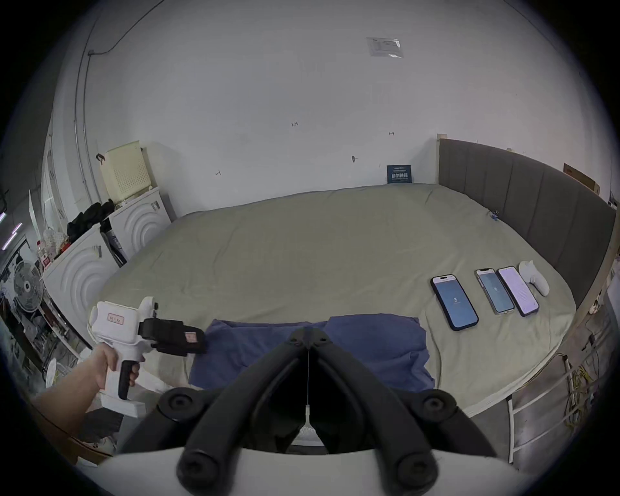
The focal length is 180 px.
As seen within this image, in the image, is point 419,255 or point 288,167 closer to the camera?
point 419,255

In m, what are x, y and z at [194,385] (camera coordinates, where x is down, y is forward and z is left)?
(0.241, 0.221, 0.204)

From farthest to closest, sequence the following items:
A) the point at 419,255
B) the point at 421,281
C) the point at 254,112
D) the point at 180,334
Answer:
the point at 254,112 > the point at 419,255 > the point at 421,281 > the point at 180,334

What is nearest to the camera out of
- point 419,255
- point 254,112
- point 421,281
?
point 421,281

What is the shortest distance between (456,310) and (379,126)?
1.103 metres

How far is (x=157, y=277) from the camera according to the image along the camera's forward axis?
22.50 inches

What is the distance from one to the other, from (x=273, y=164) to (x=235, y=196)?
1.286 feet

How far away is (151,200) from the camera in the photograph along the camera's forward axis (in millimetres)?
1086

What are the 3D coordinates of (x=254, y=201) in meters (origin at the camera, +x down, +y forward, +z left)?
(-0.346, 1.287, 0.406)

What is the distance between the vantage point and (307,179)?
1168 millimetres

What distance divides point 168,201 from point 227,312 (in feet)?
5.109

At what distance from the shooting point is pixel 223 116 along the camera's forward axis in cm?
94.6

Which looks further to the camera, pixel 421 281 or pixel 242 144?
pixel 242 144

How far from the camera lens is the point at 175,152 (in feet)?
3.549

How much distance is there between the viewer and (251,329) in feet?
1.029

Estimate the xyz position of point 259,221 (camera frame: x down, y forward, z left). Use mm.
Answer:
(-128, 845, 242)

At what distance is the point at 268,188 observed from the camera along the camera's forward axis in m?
1.220

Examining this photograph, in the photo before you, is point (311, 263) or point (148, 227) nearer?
point (311, 263)

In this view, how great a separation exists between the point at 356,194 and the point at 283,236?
52.4 centimetres

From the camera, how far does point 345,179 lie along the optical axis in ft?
3.758

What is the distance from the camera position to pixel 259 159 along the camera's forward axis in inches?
43.83

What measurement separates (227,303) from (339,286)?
281 mm

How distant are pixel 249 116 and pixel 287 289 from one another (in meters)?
1.139
